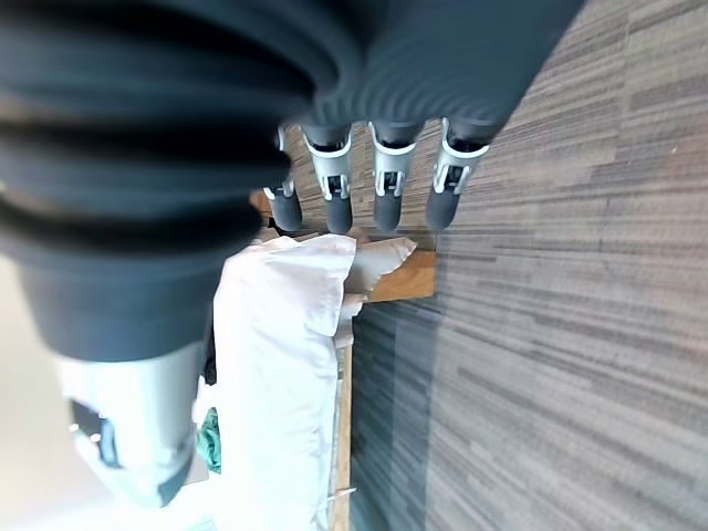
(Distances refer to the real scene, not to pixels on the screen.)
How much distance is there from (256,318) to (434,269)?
0.46m

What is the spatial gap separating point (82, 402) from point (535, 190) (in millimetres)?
750

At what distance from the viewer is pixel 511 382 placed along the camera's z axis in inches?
29.20

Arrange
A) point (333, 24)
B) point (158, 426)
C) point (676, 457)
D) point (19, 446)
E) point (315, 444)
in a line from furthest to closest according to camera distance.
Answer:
point (19, 446)
point (315, 444)
point (676, 457)
point (158, 426)
point (333, 24)

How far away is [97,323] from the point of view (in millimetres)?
83

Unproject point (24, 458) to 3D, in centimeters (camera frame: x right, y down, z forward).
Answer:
(-116.3, 65.7, 129.2)

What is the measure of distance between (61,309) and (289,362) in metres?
0.71

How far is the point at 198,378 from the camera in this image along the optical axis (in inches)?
4.95

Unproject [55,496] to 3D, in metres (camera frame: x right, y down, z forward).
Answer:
(-1.064, 0.809, 1.313)

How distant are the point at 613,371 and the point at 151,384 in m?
0.71

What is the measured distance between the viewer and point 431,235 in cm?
90.5

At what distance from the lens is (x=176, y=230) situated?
0.236 feet

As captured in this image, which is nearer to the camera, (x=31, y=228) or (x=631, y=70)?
(x=31, y=228)

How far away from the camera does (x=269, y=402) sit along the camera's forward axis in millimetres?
782

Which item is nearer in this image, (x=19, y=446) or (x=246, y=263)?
(x=246, y=263)

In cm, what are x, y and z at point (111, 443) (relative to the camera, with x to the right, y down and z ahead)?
(-8.1, 5.8, 12.6)

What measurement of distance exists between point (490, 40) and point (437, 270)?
33.75 inches

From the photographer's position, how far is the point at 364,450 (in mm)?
1257

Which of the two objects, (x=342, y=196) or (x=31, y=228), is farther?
(x=342, y=196)

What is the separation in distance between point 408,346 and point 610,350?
0.50 m

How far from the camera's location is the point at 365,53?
2.65 inches

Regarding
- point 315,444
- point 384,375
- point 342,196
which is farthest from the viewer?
point 384,375

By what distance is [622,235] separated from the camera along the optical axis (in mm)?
555
